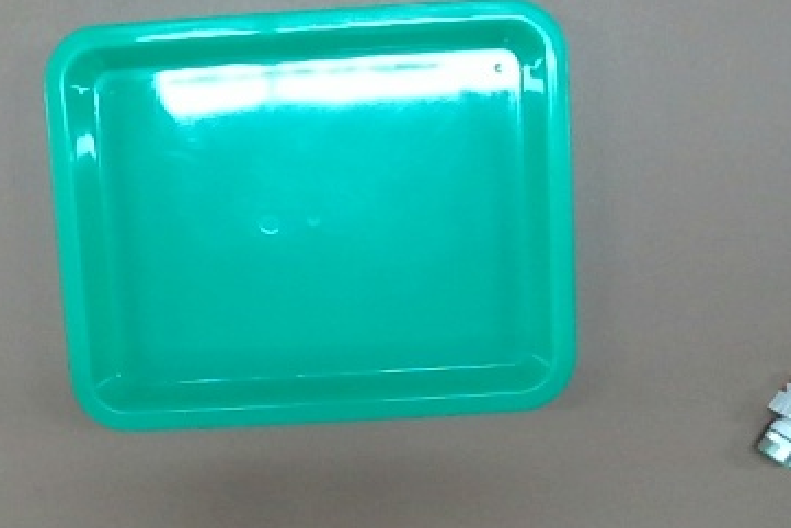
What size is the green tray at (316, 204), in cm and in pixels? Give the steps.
True size ≈ 33.2 cm
Edge pixels: (59, 231), (571, 201)
Size in pixels = √((571 − 59)² + (231 − 201)²) = 513 px
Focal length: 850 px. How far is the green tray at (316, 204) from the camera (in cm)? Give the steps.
Distance = focal length × true size ÷ size in pixels = 850 × 33.2 ÷ 513 = 55.0 cm
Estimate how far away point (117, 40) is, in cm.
54.5
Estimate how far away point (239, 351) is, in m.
0.586
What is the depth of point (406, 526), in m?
0.597
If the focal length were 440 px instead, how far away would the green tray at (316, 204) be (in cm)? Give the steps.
Distance = focal length × true size ÷ size in pixels = 440 × 33.2 ÷ 513 = 28.5 cm
